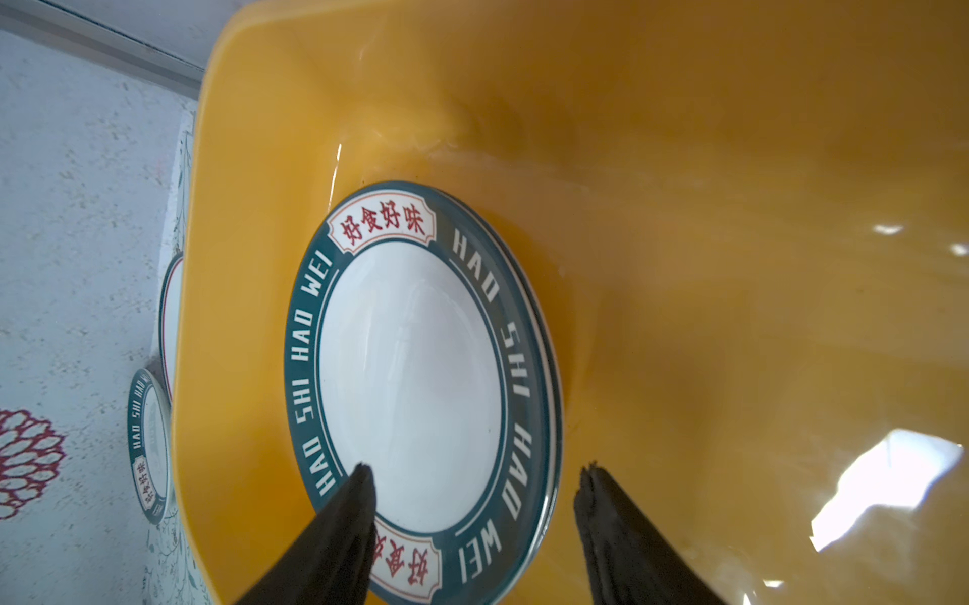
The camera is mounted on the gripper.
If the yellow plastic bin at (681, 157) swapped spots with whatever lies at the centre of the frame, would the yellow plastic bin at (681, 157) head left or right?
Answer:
left
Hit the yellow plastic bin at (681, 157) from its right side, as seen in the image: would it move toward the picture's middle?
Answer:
yes
